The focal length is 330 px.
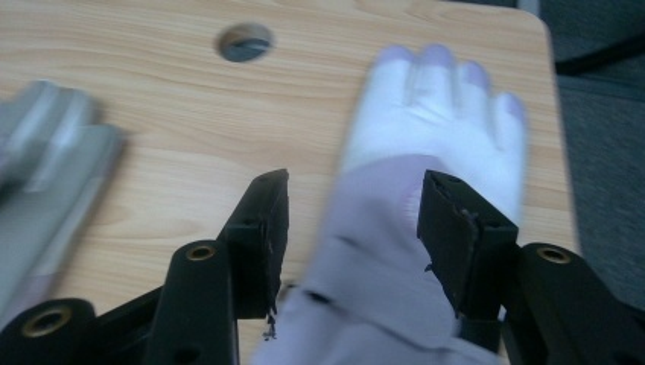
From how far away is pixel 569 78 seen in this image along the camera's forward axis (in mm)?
1068

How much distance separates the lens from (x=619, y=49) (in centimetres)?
95.6

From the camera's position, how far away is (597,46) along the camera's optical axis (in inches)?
44.96

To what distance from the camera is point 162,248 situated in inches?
7.86

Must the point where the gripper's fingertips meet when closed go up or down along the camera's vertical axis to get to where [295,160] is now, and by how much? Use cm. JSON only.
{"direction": "up", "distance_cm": 2.1}

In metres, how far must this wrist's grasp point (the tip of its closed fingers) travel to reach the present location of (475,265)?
0.049

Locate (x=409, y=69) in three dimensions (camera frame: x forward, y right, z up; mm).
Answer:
(218, 58, 75)

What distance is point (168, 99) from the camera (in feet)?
0.833

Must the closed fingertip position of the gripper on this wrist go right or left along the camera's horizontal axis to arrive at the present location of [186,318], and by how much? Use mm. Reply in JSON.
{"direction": "left", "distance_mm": 30}

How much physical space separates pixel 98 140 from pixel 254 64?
0.127m

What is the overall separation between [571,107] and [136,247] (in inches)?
48.67

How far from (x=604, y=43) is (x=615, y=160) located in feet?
1.637

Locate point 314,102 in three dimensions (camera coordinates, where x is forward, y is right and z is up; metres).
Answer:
(0.249, -0.006, 0.060)

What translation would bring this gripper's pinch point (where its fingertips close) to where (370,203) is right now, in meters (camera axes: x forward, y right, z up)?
(0.055, 0.016, -0.004)

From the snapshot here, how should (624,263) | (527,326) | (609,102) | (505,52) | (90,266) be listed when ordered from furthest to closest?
(609,102) > (624,263) > (505,52) > (90,266) > (527,326)

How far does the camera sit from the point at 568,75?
1.076 m

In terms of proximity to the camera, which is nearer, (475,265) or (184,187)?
(475,265)

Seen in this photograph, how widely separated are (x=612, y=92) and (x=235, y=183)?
1.309m

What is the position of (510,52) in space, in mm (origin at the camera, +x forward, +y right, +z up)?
(269, 154, 106)

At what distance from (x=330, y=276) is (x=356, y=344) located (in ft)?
0.102

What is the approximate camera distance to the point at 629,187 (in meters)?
0.896

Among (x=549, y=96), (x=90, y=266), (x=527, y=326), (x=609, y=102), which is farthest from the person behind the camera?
(x=609, y=102)

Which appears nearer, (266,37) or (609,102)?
(266,37)

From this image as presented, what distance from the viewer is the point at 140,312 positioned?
0.062 meters

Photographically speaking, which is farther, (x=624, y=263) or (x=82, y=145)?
(x=624, y=263)

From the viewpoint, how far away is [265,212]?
0.078m

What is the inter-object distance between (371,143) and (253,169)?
8.3cm
